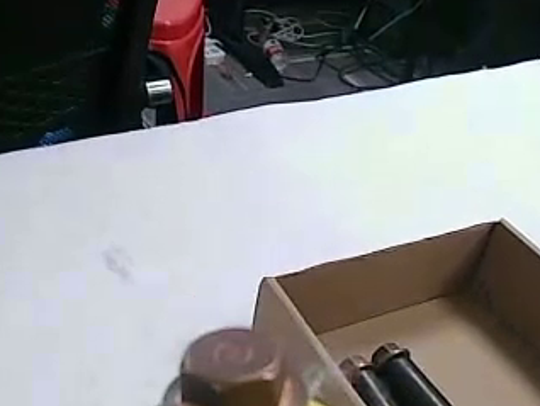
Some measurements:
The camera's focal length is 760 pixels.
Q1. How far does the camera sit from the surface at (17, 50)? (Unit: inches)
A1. Approx. 28.3 inches.

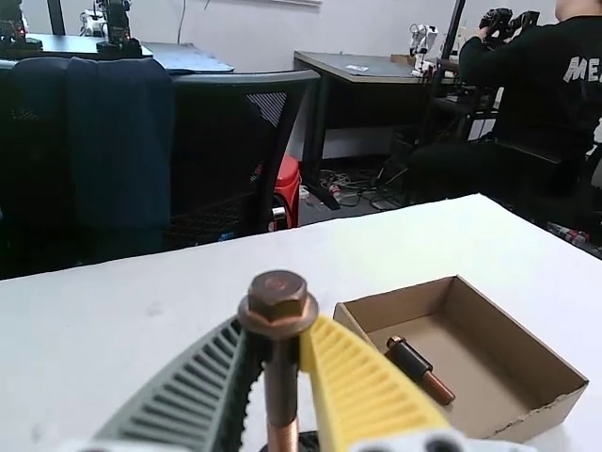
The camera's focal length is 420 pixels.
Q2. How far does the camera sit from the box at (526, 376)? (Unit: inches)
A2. Approx. 17.8 inches.

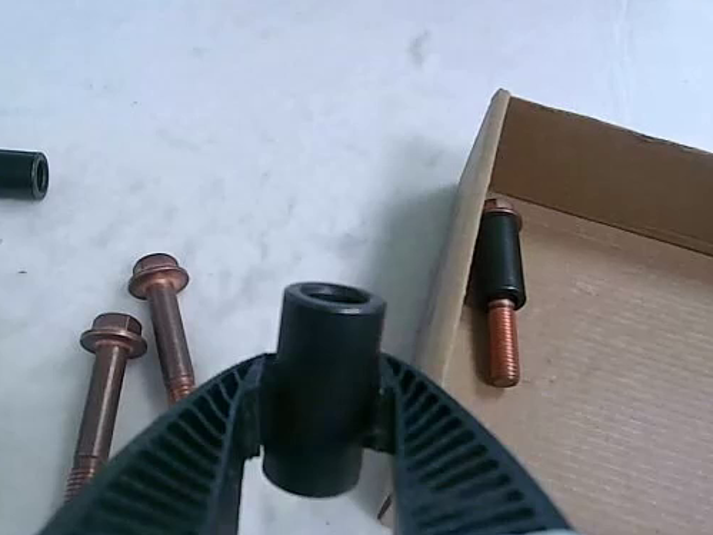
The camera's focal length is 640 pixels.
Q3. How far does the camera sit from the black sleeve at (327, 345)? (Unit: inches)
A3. Approx. 4.6 inches.

